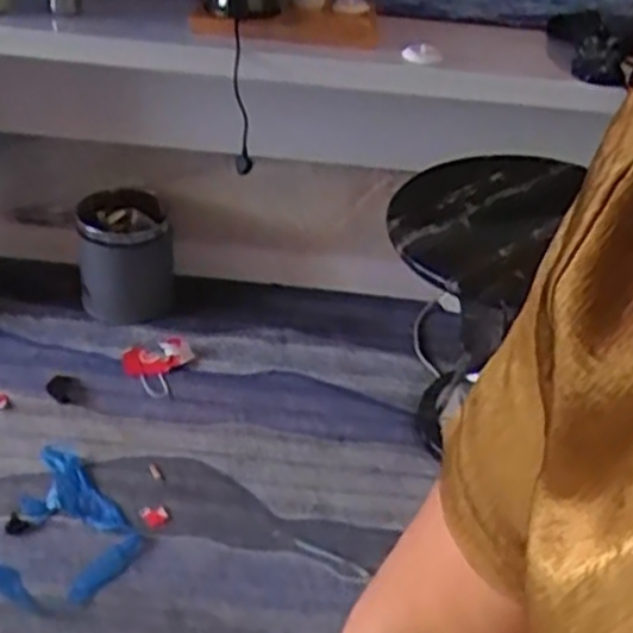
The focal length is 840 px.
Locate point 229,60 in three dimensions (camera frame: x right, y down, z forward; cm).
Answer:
(-16.9, -49.5, 159.4)

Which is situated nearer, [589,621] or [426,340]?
[589,621]

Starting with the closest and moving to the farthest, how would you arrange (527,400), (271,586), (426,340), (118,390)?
(527,400)
(271,586)
(118,390)
(426,340)

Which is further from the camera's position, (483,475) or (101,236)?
(101,236)

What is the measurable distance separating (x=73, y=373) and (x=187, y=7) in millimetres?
882

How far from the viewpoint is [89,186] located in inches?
81.25

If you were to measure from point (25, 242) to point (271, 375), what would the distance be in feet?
2.453

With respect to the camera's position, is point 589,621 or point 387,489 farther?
point 387,489

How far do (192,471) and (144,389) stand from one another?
272 millimetres

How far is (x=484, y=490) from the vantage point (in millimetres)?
320

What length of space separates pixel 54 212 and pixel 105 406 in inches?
22.74

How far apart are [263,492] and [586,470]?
4.790 feet

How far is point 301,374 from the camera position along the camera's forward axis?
1.981 metres

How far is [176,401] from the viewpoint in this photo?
187.1 cm

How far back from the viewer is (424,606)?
0.361 meters

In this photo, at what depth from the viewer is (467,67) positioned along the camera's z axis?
1704 millimetres

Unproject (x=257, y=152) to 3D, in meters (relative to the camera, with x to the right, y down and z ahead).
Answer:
(-0.128, -0.356, 1.803)

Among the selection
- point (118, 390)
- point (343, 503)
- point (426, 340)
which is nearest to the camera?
point (343, 503)

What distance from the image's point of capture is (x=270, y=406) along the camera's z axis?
73.84 inches

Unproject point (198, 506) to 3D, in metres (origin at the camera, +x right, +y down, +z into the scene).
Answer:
(-0.230, 0.368, 1.633)

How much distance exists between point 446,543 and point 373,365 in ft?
5.492

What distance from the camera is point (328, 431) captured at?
1833 mm

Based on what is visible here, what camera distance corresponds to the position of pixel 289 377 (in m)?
1.966
